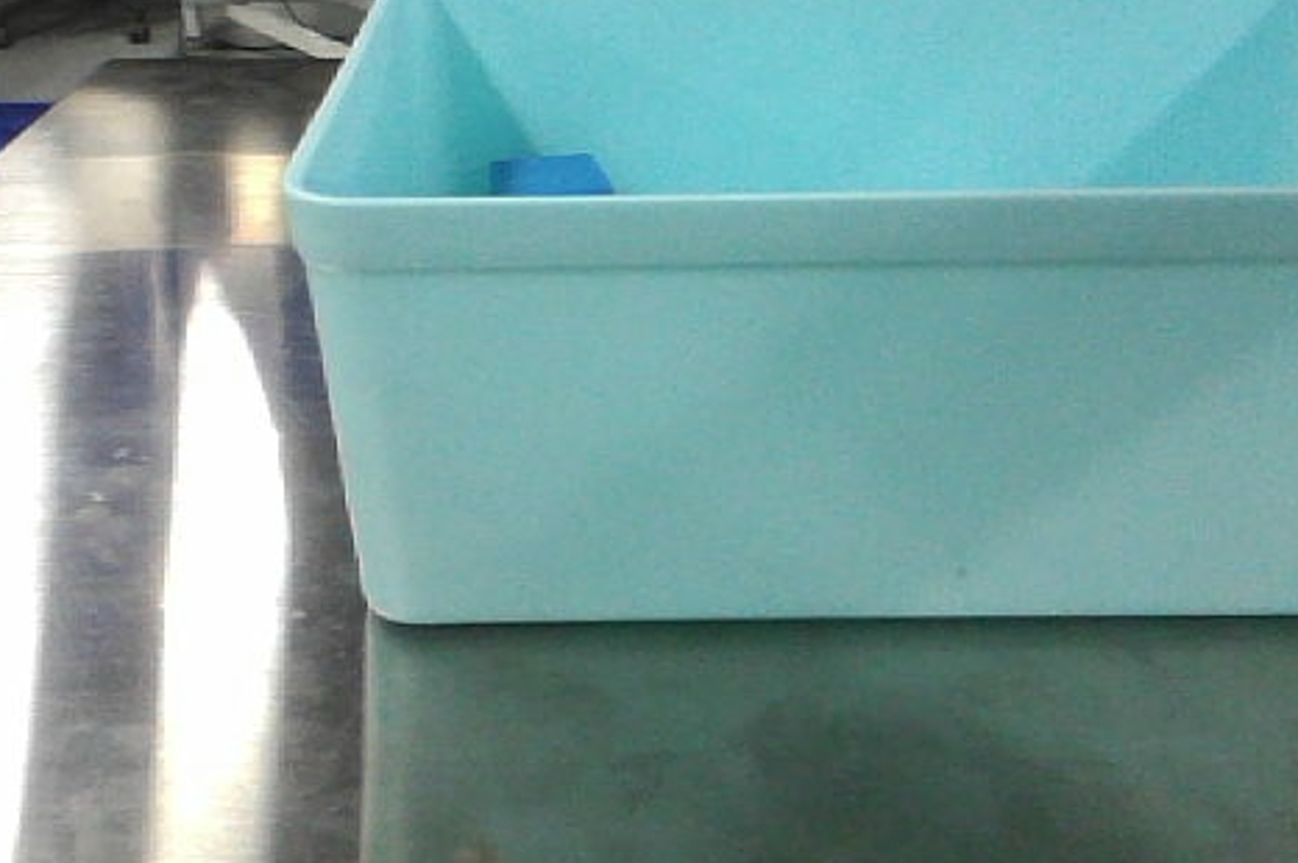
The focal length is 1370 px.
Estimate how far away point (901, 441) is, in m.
0.27
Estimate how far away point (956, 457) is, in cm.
27.5
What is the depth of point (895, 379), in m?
0.27
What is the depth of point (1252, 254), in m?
0.25
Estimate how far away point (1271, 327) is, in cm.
26.2
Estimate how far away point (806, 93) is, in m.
0.48
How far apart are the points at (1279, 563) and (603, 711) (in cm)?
14.6
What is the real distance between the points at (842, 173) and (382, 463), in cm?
26.2
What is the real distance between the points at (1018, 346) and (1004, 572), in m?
0.05
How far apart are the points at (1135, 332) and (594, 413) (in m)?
0.11
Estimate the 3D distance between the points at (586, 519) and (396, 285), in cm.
6.4
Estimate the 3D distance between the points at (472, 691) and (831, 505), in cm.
8.7
